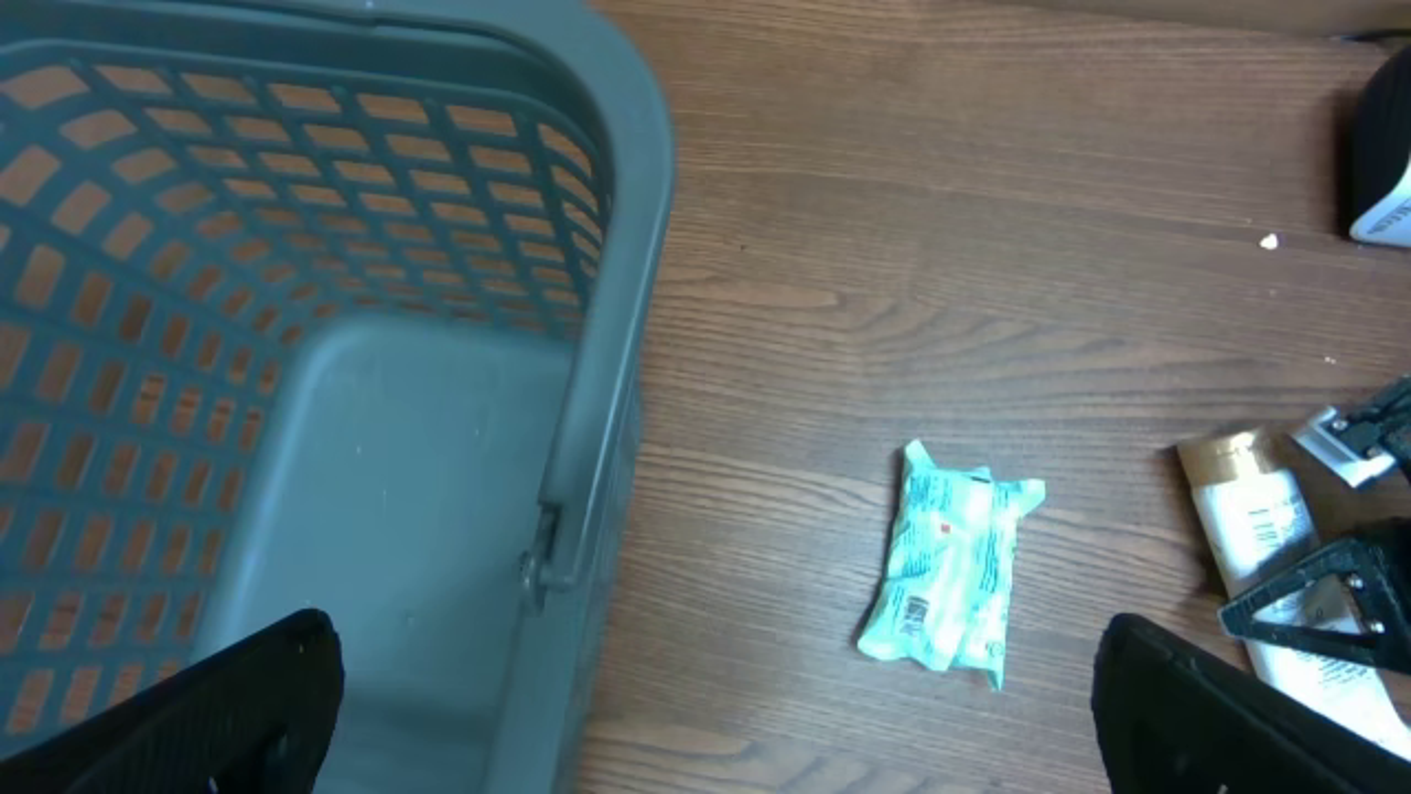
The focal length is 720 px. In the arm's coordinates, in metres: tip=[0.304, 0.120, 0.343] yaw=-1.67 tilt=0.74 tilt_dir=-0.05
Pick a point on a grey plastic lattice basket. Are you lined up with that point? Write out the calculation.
Grey plastic lattice basket: at (336, 190)
Spot straight below the gripper: (730, 615)
Offset right in the image ~ -0.175 m
Offset up in the image ~ 0.184 m
Image right, in the arm's axes = (cos(yaw), sin(yaw)) = (cos(-1.67), sin(-1.67)) = (-0.099, -0.995)
Image up, in the arm's axes = (-sin(yaw), cos(yaw)) = (0.995, -0.099)
Move = offset right * image right + offset up * image up = -0.175 * (-0.099, -0.995) + 0.184 * (0.995, -0.099) = (0.200, 0.156) m
Goal = tip + move = (0.304, 0.120) + (0.200, 0.156) = (0.504, 0.276) m
Length of the move = sqrt(0.200**2 + 0.156**2) = 0.254 m
Lined up (within 0.02 m)? 0.254 >= 0.02, so no
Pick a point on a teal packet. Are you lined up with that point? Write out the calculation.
Teal packet: at (938, 620)
Spot straight below the gripper: (730, 615)
Offset right in the image ~ 0.117 m
Offset up in the image ~ -0.001 m
Image right, in the arm's axes = (cos(yaw), sin(yaw)) = (cos(-1.67), sin(-1.67)) = (-0.099, -0.995)
Image up, in the arm's axes = (-sin(yaw), cos(yaw)) = (0.995, -0.099)
Move = offset right * image right + offset up * image up = 0.117 * (-0.099, -0.995) + (-0.001) * (0.995, -0.099) = (-0.013, -0.116) m
Goal = tip + move = (0.304, 0.120) + (-0.013, -0.116) = (0.291, 0.004) m
Length of the move = sqrt((-0.013)**2 + (-0.116)**2) = 0.117 m
Lined up (within 0.02 m)? 0.117 >= 0.02, so no
